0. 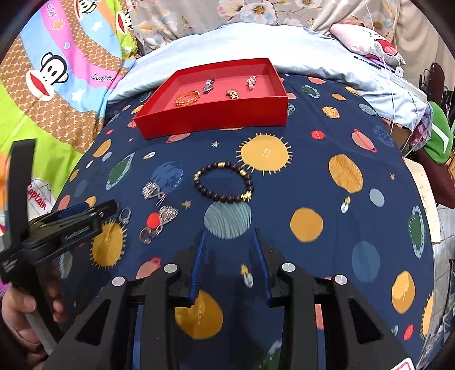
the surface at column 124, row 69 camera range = 54.9 cm.
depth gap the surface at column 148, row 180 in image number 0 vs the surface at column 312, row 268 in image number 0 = 9.2 cm.
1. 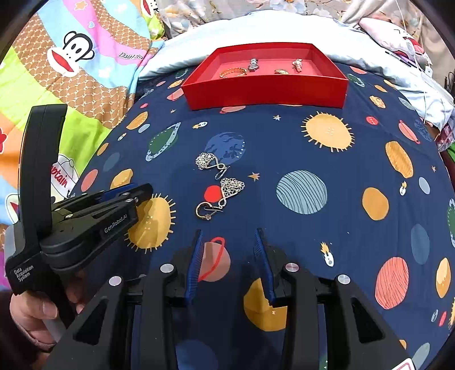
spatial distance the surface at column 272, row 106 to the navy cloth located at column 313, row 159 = 10.6 cm.
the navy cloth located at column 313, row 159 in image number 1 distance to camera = 17.2 cm.
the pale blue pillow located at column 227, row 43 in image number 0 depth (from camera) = 57.1 cm.
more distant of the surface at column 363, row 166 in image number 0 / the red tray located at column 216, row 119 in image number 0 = The red tray located at column 216, row 119 in image number 0.
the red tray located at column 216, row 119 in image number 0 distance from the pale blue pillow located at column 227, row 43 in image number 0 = 63.8 cm.
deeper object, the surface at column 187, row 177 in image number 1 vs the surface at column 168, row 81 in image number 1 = The surface at column 168, row 81 in image number 1.
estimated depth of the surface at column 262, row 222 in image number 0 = 17.1 cm.
